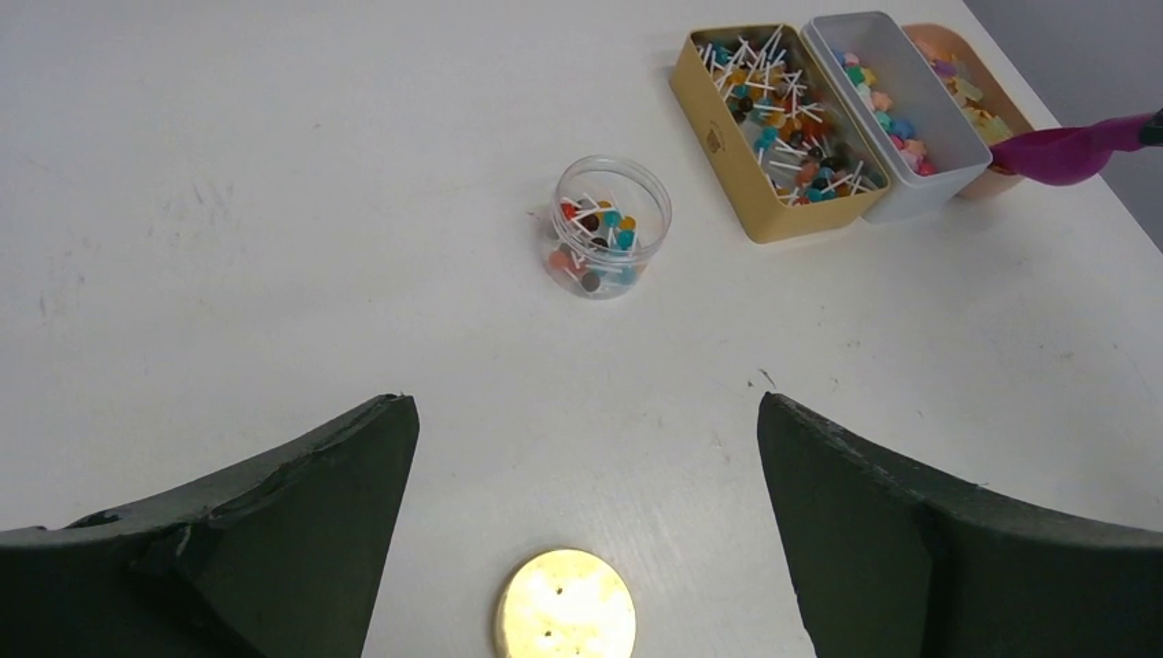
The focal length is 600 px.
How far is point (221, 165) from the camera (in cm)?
42.3
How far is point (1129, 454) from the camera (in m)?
0.48
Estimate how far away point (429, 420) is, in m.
0.38
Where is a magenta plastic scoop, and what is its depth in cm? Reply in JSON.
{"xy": [1055, 156], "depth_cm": 47.7}
